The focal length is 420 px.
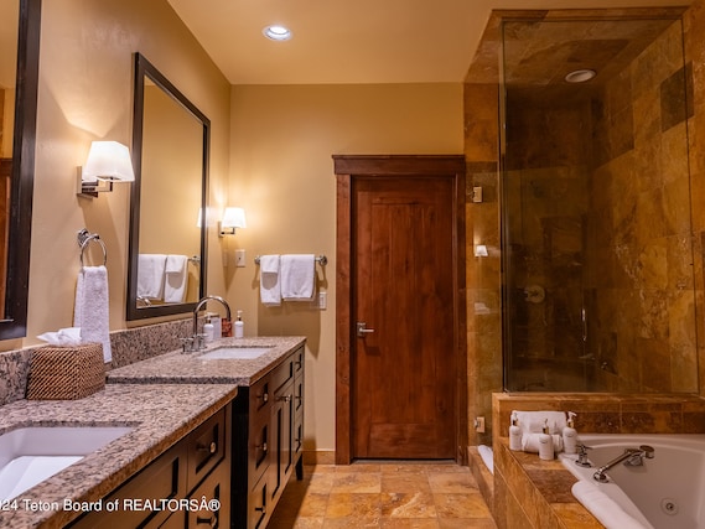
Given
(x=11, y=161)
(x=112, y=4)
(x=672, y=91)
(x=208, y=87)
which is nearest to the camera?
(x=11, y=161)

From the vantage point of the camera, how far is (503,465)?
1905mm

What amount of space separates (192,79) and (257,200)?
877mm

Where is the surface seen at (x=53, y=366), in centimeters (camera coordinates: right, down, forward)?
(-89, 30, 130)

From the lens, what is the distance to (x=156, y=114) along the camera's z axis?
2.12 metres

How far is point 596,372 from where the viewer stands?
97.5 inches

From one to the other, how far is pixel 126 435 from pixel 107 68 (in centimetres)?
149

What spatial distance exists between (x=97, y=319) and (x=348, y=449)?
1935mm

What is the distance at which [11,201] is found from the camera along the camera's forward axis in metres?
1.29

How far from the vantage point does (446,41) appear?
2.55 metres

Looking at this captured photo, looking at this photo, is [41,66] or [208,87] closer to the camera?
[41,66]

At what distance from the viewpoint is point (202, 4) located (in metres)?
2.23

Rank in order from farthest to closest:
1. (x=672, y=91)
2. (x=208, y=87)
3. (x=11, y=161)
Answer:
(x=208, y=87) → (x=672, y=91) → (x=11, y=161)

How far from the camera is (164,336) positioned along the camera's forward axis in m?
2.13

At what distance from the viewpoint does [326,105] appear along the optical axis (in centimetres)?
310

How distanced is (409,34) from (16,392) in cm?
249

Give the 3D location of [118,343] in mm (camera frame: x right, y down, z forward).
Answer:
(-955, 324, 1774)

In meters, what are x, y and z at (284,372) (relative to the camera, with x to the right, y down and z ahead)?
(-0.35, 0.56, 2.21)

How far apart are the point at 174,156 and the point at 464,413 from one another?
2.40m

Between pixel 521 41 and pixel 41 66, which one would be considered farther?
pixel 521 41

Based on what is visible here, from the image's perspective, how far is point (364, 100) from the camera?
10.1 feet

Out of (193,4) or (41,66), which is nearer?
(41,66)

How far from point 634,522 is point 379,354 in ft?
6.46
